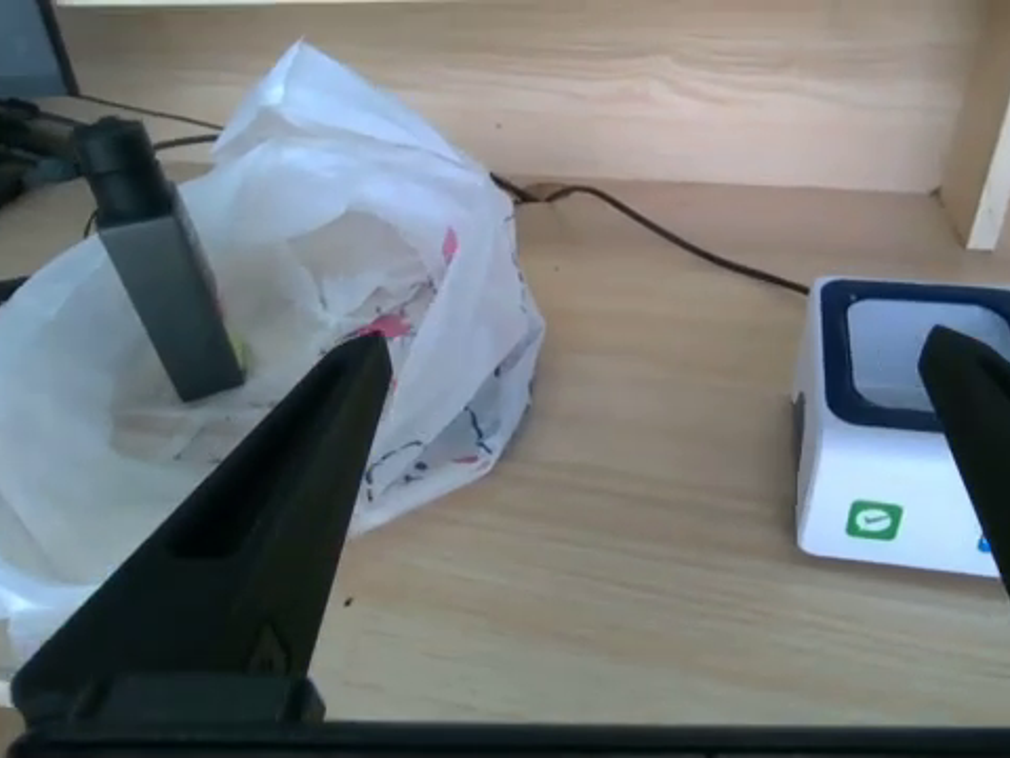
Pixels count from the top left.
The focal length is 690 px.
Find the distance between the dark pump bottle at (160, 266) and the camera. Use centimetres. 31 cm
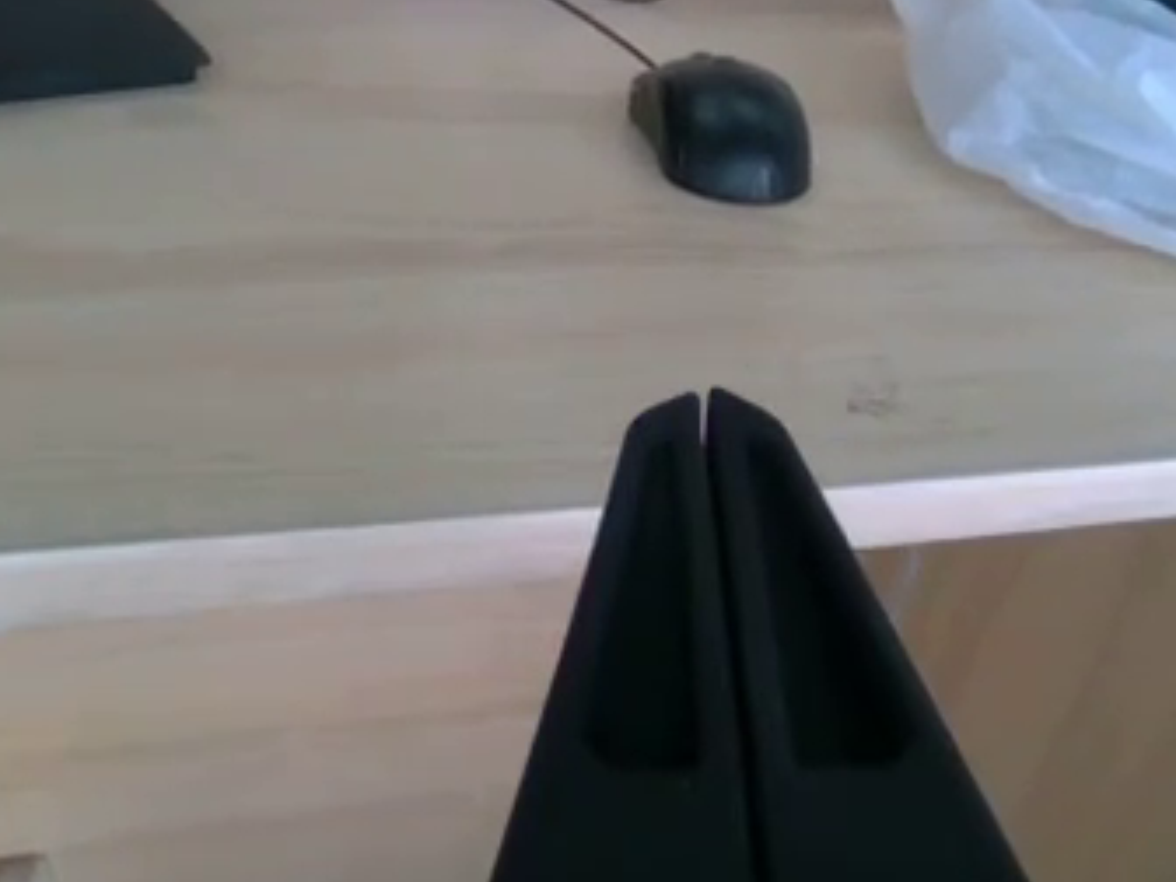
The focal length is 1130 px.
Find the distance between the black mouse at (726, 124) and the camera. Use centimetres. 38 cm
